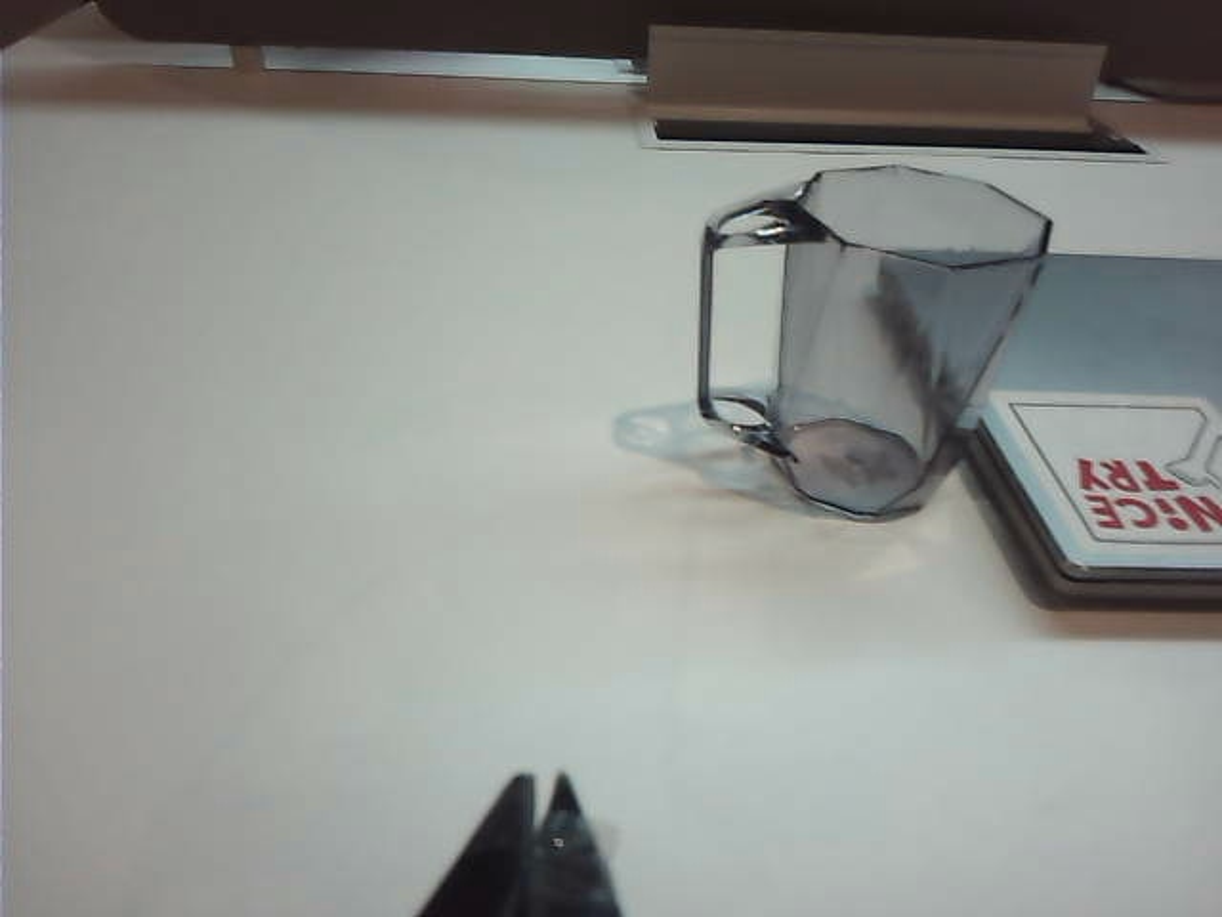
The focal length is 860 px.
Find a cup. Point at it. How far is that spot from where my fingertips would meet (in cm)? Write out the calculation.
Where the fingertips would meet: pixel (542, 808), depth ~ 9.5 cm
Cup: pixel (879, 342), depth ~ 26.6 cm
Forward = object depth - fingertip depth = 26.6 - 9.5 = 17.1 cm
Right of the fingertips ~ 8.6 cm
Down from the fingertips ~ -7.4 cm
Straight-line distance = sqrt(forward**2 + right**2 + down**2) = sqrt(17.1**2 + 8.6**2 + (-7.4)**2) = 20.5 cm
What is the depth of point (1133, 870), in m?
0.215
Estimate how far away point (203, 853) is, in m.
0.208
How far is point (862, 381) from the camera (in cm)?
27.7
